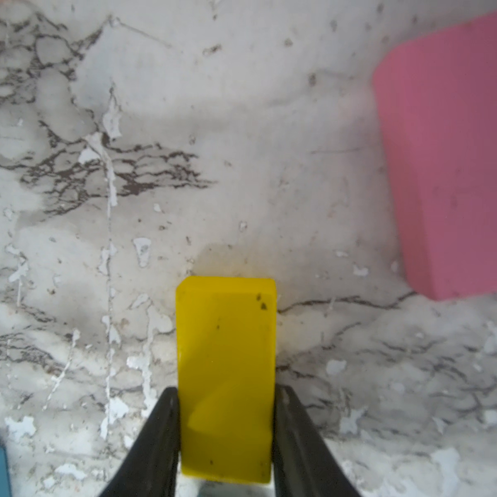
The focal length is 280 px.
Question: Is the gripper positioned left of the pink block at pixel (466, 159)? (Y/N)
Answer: Y.

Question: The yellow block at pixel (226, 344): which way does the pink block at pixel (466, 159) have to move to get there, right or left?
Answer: left

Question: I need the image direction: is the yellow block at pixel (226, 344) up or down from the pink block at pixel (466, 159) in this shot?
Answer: down

